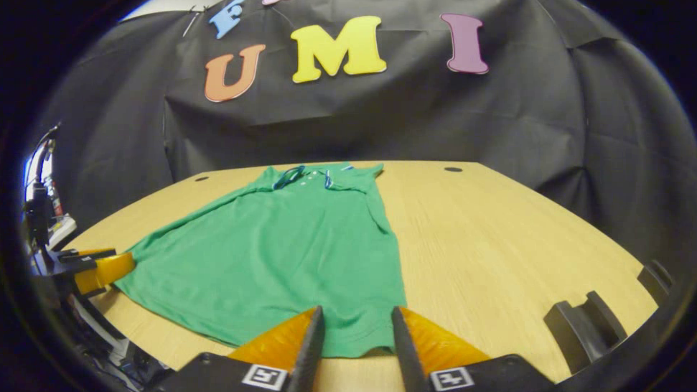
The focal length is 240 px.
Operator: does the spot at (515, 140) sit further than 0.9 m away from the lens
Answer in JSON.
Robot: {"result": false}
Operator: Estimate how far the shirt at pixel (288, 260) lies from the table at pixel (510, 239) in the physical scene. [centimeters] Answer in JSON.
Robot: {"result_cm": 27.2}
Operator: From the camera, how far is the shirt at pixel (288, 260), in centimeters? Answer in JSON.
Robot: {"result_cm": 23.2}
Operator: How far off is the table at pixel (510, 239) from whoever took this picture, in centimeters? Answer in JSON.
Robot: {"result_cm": 23.5}
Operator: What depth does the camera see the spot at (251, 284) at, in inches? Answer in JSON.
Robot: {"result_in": 7.5}
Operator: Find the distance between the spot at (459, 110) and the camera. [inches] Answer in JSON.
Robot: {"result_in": 26.4}
